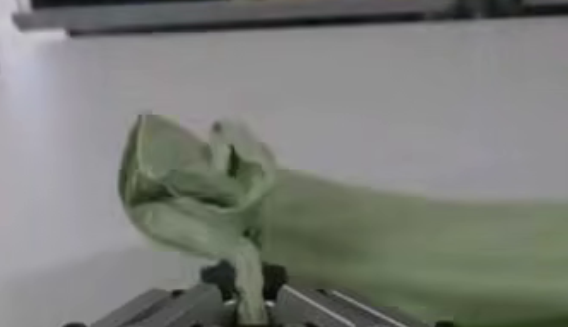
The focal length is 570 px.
### What's the depth to the surface at <562, 170>?
I'd estimate 14.8 inches.

### Need depth of the surface at <64, 273> from the camera.
Estimated at 11.4 inches.

### What's the camera's distance to the surface at <435, 100>?
The camera is 18.8 inches from the surface at <435, 100>.

### By what amount is the surface at <538, 47> deeper than the surface at <274, 100>?
3.8 inches more distance.

### Determine whether the surface at <52, 130> is located at a distance greater than 11 inches from the camera. Answer yes or no.
Yes.

### How far into the scene is the surface at <112, 43>, counting from the camera?
The camera is 25.3 inches from the surface at <112, 43>.

